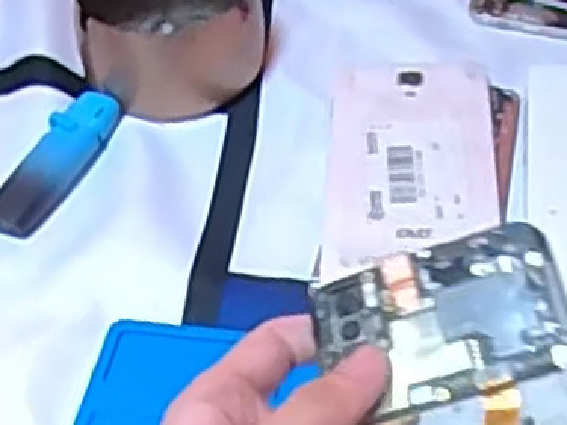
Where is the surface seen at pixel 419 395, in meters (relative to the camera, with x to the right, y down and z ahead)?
(0.037, 0.050, 0.295)

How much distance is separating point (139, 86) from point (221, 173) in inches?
2.44

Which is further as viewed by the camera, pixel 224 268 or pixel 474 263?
pixel 224 268

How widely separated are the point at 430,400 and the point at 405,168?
0.579 feet

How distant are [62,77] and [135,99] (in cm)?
4.4

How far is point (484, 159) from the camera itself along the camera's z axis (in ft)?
1.50

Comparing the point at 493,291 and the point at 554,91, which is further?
the point at 554,91

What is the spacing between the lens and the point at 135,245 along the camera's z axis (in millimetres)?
446

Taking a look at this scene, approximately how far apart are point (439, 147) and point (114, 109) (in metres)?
0.15

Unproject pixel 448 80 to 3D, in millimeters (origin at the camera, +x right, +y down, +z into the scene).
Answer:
(76, -60, 493)

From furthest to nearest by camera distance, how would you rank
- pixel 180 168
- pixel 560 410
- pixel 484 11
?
1. pixel 484 11
2. pixel 180 168
3. pixel 560 410

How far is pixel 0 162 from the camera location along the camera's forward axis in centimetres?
47.7

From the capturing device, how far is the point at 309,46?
533 mm

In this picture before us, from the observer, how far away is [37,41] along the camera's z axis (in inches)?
21.12

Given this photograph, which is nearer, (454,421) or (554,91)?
(454,421)

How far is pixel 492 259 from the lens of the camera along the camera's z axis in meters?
0.30

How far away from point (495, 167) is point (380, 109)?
62mm

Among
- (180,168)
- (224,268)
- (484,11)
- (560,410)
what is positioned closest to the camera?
(560,410)

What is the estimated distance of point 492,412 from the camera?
0.942 feet

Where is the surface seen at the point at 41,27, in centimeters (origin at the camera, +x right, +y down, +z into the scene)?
(-12.2, -9.3, 54.4)

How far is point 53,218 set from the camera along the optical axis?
460mm

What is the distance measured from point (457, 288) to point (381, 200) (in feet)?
0.48

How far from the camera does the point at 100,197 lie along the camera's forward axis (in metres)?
0.47
